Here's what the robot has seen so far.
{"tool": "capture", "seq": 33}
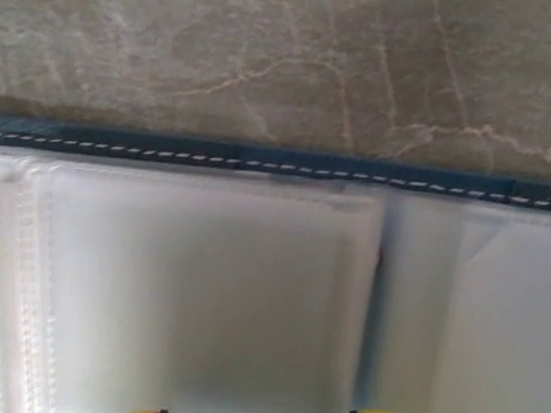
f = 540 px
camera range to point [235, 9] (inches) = 4
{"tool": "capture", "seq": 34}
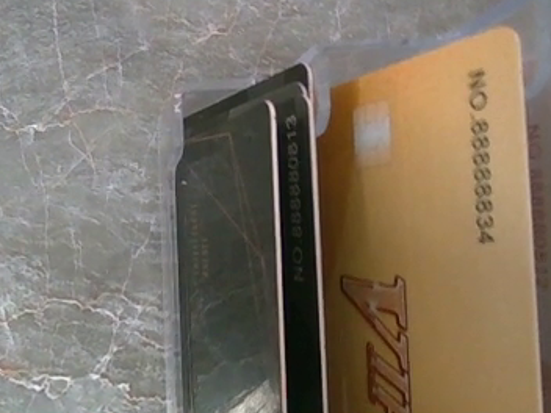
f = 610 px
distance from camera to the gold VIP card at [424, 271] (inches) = 4
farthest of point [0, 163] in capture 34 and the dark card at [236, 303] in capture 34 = point [0, 163] in capture 34
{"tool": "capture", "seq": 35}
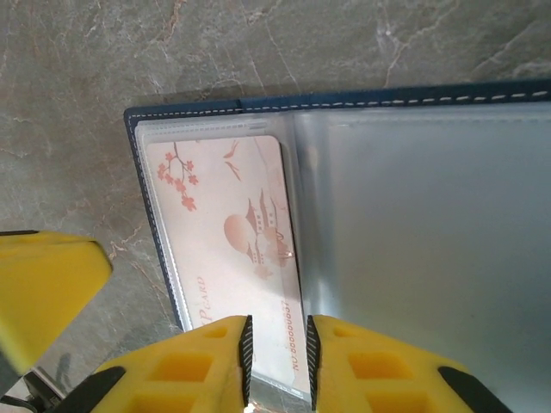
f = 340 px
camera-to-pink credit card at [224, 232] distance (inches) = 5
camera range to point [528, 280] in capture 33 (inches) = 4
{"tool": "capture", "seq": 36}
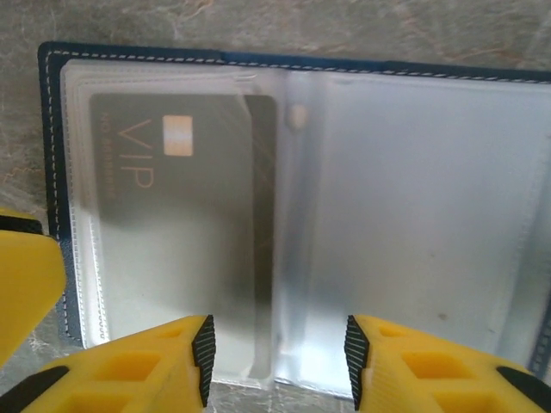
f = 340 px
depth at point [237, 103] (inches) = 4
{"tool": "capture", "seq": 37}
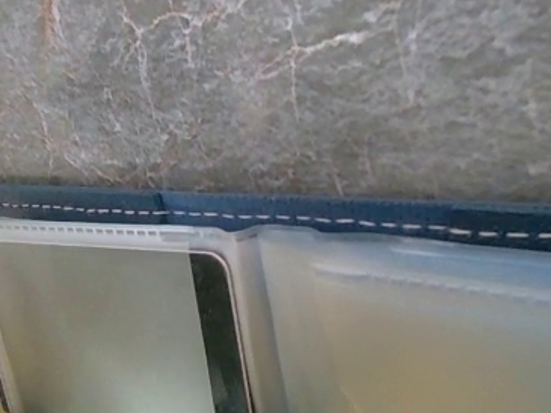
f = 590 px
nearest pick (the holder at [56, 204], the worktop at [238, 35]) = worktop
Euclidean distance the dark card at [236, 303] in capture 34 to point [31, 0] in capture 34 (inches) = 4
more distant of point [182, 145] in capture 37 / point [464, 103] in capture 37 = point [182, 145] in capture 37
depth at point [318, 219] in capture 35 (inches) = 4
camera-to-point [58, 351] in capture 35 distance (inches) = 13
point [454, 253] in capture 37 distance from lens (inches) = 3
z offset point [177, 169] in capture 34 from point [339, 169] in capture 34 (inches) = 1
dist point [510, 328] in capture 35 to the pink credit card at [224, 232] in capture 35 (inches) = 3
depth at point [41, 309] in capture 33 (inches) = 4
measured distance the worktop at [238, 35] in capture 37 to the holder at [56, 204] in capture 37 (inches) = 2
